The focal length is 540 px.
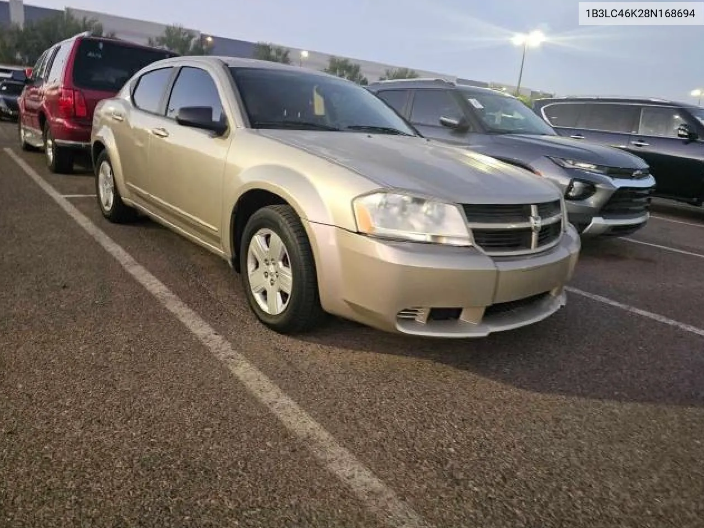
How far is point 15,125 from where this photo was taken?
16.2 meters

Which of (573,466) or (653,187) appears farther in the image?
(653,187)

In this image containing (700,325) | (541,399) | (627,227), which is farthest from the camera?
(627,227)

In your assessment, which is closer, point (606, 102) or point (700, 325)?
point (700, 325)

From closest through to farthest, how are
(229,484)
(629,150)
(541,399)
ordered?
(229,484)
(541,399)
(629,150)

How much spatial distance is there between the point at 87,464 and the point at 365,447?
1.01 metres

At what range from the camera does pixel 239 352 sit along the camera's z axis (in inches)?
111

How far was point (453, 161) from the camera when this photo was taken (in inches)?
125

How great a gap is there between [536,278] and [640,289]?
2.26 metres

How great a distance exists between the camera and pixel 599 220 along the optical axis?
525cm

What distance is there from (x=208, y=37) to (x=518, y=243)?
87.7 feet

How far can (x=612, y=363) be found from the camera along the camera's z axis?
304cm

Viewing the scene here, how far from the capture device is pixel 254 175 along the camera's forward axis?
3.09 meters

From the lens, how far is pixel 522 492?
1.95 m

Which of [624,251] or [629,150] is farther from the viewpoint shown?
[629,150]

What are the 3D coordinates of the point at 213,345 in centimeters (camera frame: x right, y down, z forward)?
(-74, 43, 287)

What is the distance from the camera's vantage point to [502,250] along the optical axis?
8.94ft

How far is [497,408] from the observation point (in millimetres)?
2493

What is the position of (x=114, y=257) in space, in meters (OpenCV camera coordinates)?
(-1.82, -0.05, 4.15)

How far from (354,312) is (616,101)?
341 inches

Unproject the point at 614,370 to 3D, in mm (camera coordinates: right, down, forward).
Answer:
(1442, 583, 2967)

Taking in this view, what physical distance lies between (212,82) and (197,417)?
2436 mm

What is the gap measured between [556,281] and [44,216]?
470 cm
